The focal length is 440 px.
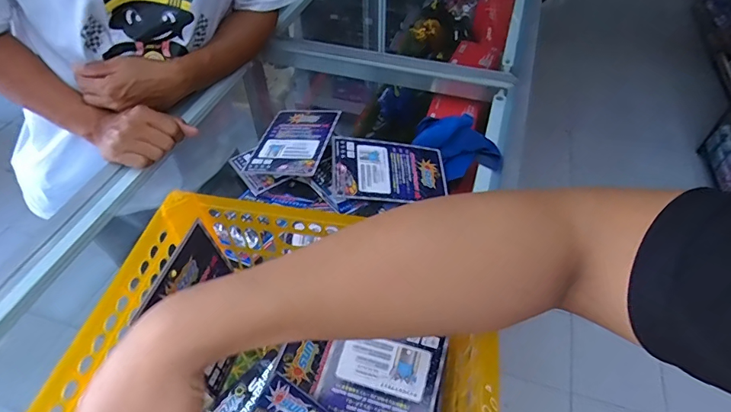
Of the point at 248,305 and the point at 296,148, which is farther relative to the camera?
the point at 296,148

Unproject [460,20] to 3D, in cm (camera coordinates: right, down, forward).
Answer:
(26.5, -52.0, 122.5)

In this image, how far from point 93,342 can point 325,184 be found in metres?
0.359

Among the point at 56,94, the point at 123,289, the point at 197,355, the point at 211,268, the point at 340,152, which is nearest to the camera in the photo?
the point at 197,355

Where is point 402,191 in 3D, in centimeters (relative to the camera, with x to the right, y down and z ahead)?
(4.9, -1.9, 58.8)

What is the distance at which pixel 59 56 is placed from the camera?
684mm

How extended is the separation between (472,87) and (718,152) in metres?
2.075

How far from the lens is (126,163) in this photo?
64.9 centimetres

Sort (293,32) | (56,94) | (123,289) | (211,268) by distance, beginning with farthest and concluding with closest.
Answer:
(293,32), (56,94), (211,268), (123,289)

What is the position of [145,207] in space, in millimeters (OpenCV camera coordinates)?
(-441, 2, 873)

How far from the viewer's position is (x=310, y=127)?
0.646 meters

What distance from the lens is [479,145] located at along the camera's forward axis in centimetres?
66.7

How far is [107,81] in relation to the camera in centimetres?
65.4

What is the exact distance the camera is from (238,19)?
0.802 m

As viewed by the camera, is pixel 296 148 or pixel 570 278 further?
pixel 296 148

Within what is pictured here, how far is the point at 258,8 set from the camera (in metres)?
0.823

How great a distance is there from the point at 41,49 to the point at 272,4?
38.8cm

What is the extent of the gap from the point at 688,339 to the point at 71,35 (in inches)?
31.32

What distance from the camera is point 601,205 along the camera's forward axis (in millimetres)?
252

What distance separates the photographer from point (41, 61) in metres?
0.702

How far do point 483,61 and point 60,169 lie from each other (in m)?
0.849

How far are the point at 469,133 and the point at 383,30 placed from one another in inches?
48.97

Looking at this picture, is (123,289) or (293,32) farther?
(293,32)
